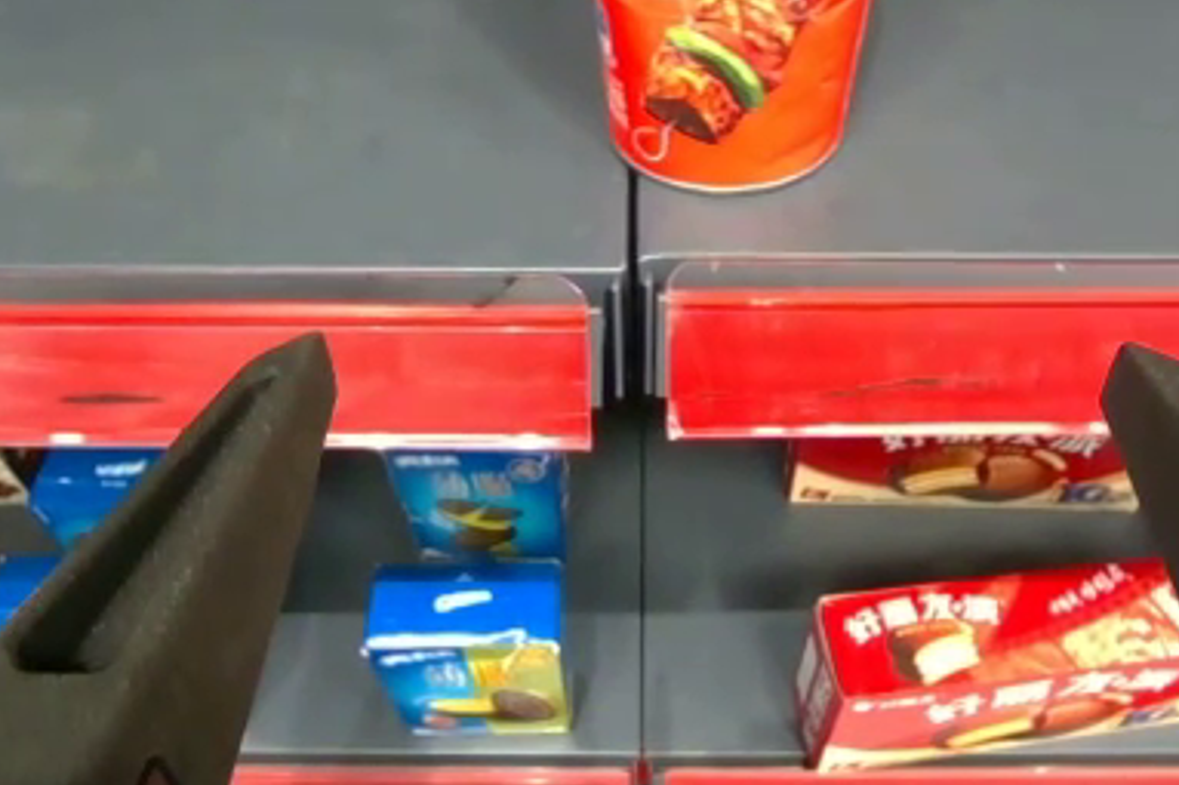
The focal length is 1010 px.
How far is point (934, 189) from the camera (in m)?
0.259
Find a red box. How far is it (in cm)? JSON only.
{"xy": [955, 666], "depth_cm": 46.3}
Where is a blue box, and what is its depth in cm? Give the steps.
Location: (463, 623)
Endpoints: (364, 653), (558, 647)
Apparent size = √((558 − 364)² + (653 − 647)²) = 194 px
Real size ≈ 8.8 cm
Depth = focal length × real size / apparent size = 1010 × 8.8 / 194 = 45.8 cm
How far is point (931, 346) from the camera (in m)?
0.245
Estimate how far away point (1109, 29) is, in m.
0.299
